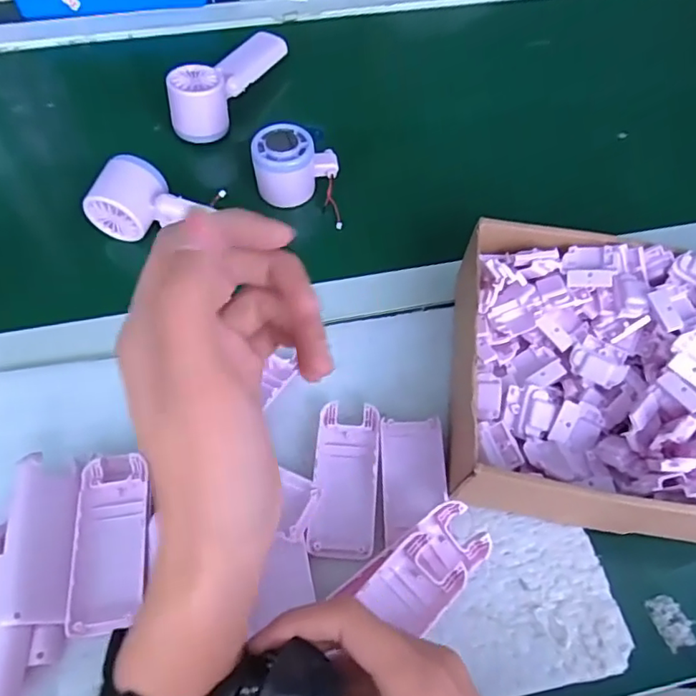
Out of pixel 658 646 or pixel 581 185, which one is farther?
pixel 581 185

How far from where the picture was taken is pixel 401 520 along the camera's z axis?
0.380 metres

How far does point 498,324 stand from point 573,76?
0.463 metres

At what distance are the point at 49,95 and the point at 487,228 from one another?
703 millimetres

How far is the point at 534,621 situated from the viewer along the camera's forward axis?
35.9 cm

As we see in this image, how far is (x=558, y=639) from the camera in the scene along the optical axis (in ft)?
1.161

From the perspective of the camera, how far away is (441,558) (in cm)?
35.7

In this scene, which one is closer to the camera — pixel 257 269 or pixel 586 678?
pixel 257 269

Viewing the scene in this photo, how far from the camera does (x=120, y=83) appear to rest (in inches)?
33.69

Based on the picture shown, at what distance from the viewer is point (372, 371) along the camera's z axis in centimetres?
45.3

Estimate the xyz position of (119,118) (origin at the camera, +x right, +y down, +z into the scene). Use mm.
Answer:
(-348, -349, 871)

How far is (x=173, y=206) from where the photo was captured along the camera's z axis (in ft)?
1.631

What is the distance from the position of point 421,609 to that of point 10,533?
24.9cm

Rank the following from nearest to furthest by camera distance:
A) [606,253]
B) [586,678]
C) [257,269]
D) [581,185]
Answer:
1. [257,269]
2. [586,678]
3. [606,253]
4. [581,185]

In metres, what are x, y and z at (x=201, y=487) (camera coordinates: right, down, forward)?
(-0.048, 0.046, 0.187)

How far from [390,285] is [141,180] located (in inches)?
9.22

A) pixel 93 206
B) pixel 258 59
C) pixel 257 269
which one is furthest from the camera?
pixel 258 59

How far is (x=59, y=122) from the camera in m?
0.826

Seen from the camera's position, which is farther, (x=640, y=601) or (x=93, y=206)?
(x=93, y=206)

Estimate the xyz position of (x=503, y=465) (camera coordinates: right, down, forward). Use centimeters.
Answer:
(10.1, 7.6, 37.2)

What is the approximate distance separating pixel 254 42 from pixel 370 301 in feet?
1.143

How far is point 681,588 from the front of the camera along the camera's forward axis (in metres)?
0.378

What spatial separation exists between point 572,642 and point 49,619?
0.312 metres
